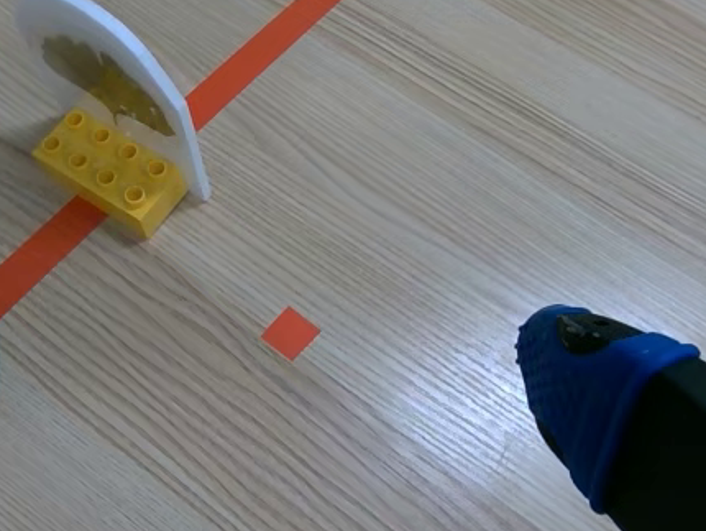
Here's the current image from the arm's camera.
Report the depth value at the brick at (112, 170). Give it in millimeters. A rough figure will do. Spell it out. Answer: Two hundred ninety-five millimetres.
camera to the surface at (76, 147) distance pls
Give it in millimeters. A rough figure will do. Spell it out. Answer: Three hundred millimetres.
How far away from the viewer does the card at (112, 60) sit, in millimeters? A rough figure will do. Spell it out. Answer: Two hundred forty-nine millimetres.
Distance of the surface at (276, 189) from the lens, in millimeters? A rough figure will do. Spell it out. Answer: Three hundred thirty-one millimetres.
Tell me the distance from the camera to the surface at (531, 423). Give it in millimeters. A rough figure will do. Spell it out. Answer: Two hundred ninety-four millimetres.
